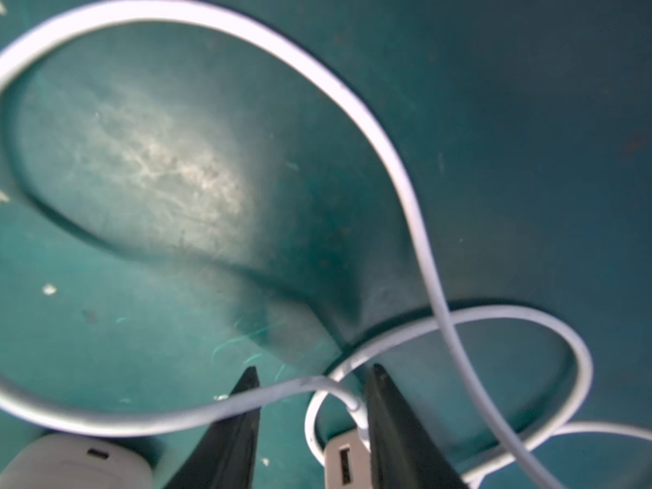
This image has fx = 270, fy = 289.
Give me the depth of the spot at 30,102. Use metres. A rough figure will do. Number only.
0.07

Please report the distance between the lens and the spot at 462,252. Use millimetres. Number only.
98

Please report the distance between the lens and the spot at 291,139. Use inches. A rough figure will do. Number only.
3

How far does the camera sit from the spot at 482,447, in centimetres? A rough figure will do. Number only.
15

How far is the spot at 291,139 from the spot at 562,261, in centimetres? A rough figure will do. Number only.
10

